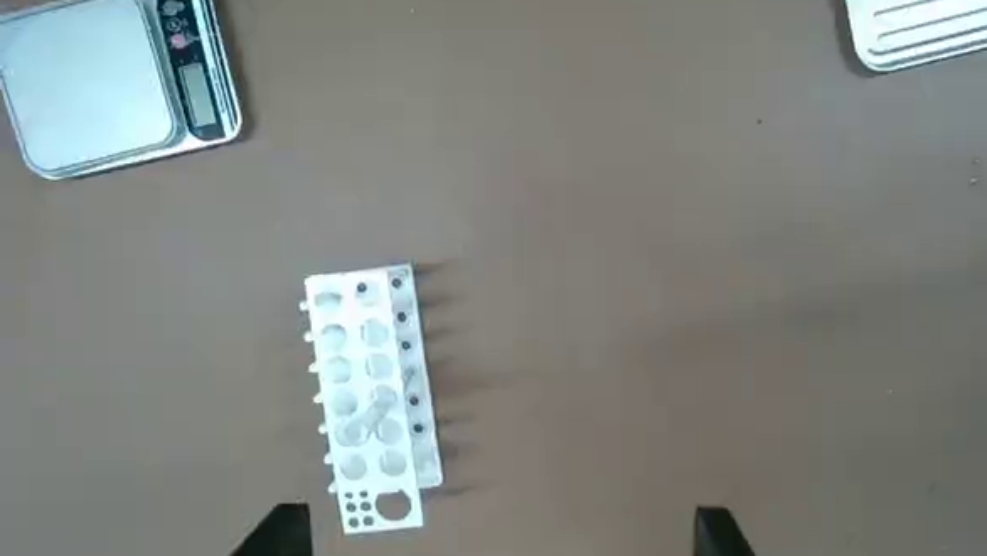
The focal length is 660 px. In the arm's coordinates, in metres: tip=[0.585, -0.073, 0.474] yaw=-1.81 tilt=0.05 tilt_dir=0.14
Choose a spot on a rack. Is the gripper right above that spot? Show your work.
Rack: pixel (368, 400)
Spot straight below the gripper: (550, 314)
Offset right in the picture ≈ -0.152 m
Offset up in the picture ≈ -0.062 m
Picture right, in the arm's axes = (cos(yaw), sin(yaw)) = (cos(-1.81), sin(-1.81)) = (-0.237, -0.972)
Picture up, in the arm's axes = (-sin(yaw), cos(yaw)) = (0.972, -0.237)
Move = offset right * picture right + offset up * picture up = -0.152 * (-0.237, -0.972) + (-0.062) * (0.972, -0.237) = (-0.024, 0.162) m
Goal = tip + move = (0.585, -0.073) + (-0.024, 0.162) = (0.561, 0.089) m
Length of the move = sqrt((-0.024)^2 + 0.162^2) = 0.164 m
Lined up (within 0.02 m)? 0.164 >= 0.02, so no
